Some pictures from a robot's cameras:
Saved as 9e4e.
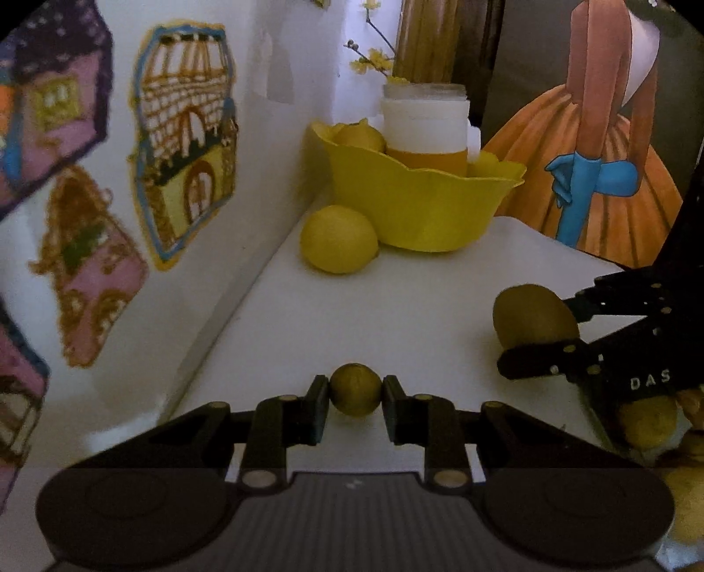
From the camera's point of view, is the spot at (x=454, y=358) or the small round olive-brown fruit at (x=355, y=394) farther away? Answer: the spot at (x=454, y=358)
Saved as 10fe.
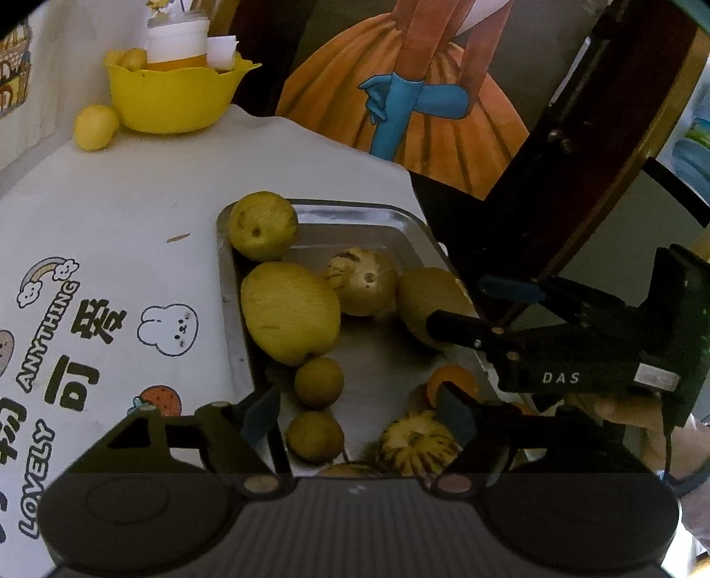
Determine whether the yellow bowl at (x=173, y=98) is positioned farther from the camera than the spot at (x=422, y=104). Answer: no
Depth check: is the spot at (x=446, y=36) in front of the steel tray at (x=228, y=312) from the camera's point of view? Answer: no
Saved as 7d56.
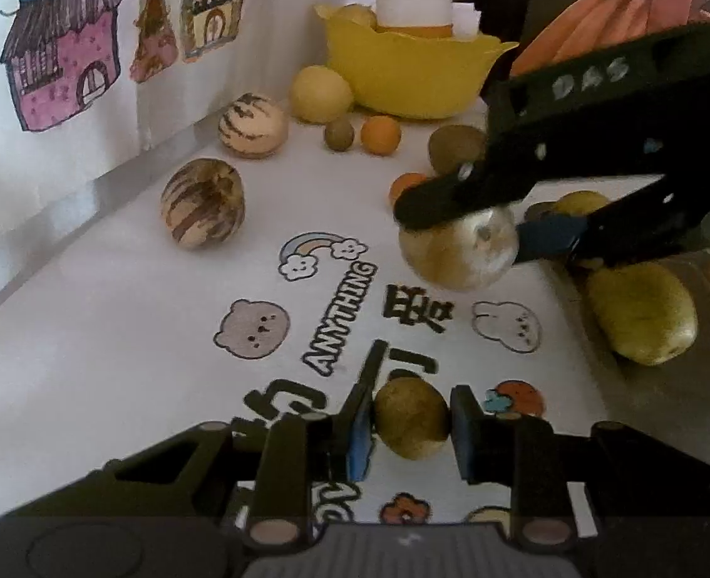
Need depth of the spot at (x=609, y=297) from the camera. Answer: 217 mm
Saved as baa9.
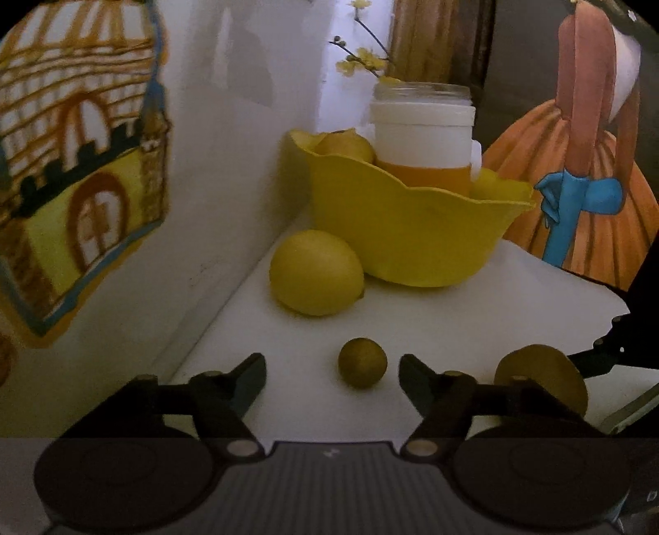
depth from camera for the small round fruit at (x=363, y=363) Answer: 153 mm
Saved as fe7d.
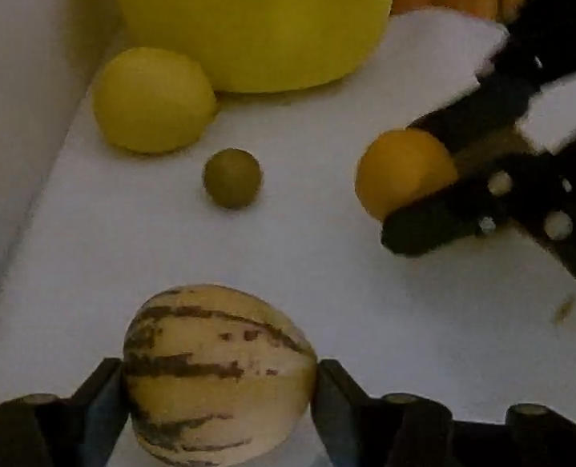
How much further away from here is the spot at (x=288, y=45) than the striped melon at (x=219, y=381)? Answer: 174 mm
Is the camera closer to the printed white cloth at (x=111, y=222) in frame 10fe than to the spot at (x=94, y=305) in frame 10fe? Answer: no
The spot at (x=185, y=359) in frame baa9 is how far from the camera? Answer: 151 mm
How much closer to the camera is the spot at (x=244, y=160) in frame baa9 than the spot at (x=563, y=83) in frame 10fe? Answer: 387 mm
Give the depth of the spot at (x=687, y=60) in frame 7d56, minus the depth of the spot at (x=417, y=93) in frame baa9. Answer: -98 mm
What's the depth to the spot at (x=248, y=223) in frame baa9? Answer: 197 mm
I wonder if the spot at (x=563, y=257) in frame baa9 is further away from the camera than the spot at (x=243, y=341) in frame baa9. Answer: yes
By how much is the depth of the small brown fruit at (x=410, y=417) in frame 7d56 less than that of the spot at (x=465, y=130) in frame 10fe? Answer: 558 mm
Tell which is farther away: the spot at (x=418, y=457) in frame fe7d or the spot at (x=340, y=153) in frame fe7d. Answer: the spot at (x=340, y=153) in frame fe7d
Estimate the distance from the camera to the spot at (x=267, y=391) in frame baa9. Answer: 150 mm
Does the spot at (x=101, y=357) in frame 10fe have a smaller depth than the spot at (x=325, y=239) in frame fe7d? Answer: yes
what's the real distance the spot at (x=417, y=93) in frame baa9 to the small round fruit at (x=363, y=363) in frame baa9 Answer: 183 mm
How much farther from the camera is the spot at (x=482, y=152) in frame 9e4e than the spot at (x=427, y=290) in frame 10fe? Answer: 119 mm
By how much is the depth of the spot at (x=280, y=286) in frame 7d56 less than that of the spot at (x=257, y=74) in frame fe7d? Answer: 84 mm
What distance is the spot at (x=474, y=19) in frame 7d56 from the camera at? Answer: 446 mm
